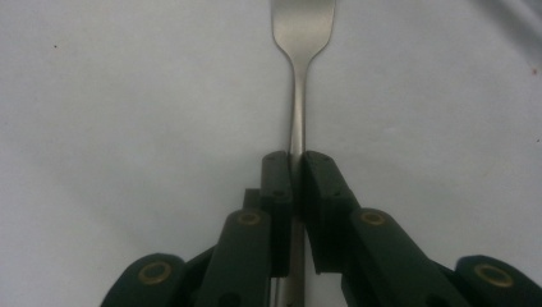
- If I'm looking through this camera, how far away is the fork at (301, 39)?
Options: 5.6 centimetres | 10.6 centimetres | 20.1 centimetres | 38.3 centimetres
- 10.6 centimetres
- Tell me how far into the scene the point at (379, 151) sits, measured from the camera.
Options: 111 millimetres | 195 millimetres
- 111 millimetres
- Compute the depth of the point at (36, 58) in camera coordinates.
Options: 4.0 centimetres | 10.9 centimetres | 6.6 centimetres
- 10.9 centimetres
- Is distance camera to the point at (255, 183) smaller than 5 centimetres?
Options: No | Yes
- No
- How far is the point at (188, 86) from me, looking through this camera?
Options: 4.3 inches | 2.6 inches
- 4.3 inches
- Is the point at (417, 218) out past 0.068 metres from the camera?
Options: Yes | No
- Yes
